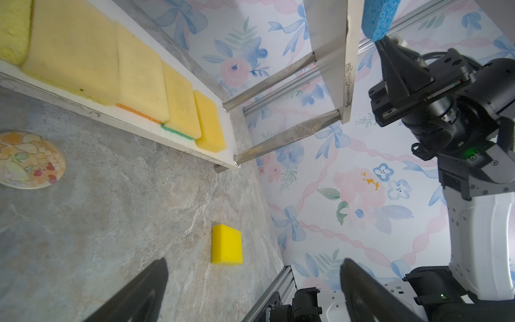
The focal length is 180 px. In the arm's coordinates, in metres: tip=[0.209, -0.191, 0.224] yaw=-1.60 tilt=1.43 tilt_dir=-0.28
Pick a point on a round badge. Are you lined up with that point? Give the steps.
Round badge: pixel (41, 173)
Spot straight below the gripper: (49, 317)
Offset right in the picture ≈ -0.079 m
Offset up in the picture ≈ 0.103 m
Picture right, in the arm's axes = (cos(yaw), sin(yaw)) = (cos(-1.60), sin(-1.60)) = (-0.029, -1.000)
Picture up, in the arm's axes = (-sin(yaw), cos(yaw)) = (1.000, -0.029)
Move = offset right × picture right + offset up × picture up = -0.079 × (-0.029, -1.000) + 0.103 × (1.000, -0.029) = (0.105, 0.076) m
Goal = tip + move = (0.209, -0.191) + (0.105, 0.076) = (0.314, -0.115) m
Length of the move = √(0.105² + 0.076²) = 0.130 m
Lined up (within 0.02 m)? 0.130 ≥ 0.02, so no
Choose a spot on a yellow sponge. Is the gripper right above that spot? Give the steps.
Yellow sponge: pixel (226, 243)
Spot straight below the gripper: (49, 317)
Offset right in the picture ≈ 0.218 m
Offset up in the picture ≈ 0.145 m
Picture right, in the arm's axes = (cos(yaw), sin(yaw)) = (cos(-1.60), sin(-1.60)) = (-0.029, -1.000)
Picture up, in the arm's axes = (-sin(yaw), cos(yaw)) = (1.000, -0.029)
Move = offset right × picture right + offset up × picture up = 0.218 × (-0.029, -1.000) + 0.145 × (1.000, -0.029) = (0.139, -0.222) m
Goal = tip + move = (0.209, -0.191) + (0.139, -0.222) = (0.348, -0.413) m
Length of the move = √(0.139² + (-0.222)²) = 0.262 m
Lined up (within 0.02 m)? 0.262 ≥ 0.02, so no
